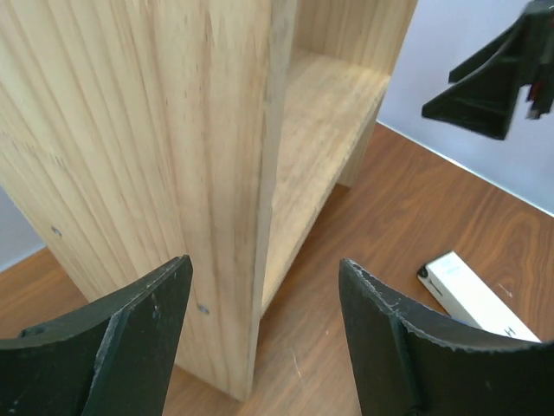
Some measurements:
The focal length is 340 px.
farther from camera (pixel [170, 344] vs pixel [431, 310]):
pixel [170, 344]
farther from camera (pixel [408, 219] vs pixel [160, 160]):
pixel [408, 219]
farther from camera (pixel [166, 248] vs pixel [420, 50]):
pixel [420, 50]
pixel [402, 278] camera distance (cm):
49.3
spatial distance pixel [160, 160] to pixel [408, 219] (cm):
50.2
